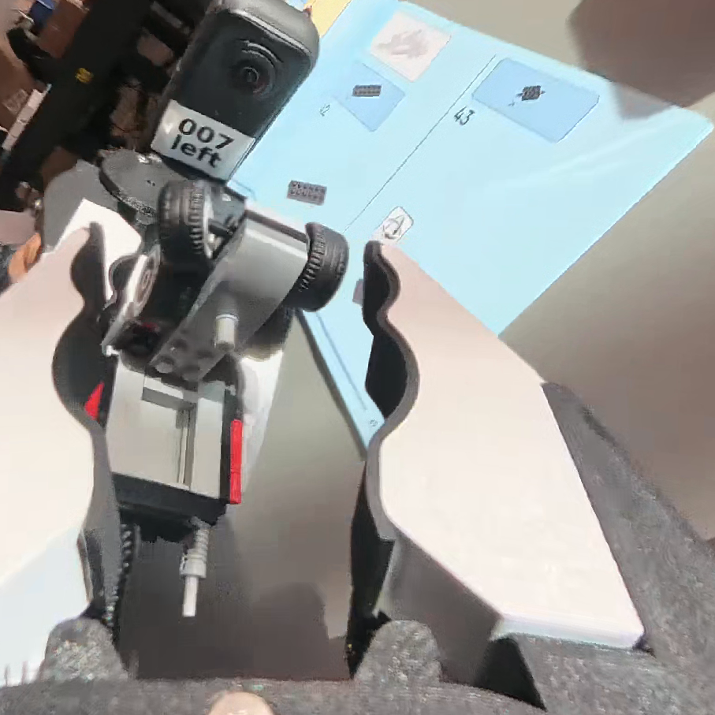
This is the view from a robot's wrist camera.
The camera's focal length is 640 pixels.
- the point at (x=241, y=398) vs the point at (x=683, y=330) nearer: point at (x=683, y=330)
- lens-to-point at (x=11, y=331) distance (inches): 3.6
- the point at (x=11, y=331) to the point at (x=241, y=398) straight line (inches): 3.8
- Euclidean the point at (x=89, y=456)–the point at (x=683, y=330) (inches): 5.2
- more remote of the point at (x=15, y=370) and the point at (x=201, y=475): point at (x=201, y=475)
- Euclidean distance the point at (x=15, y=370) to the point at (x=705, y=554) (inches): 3.5
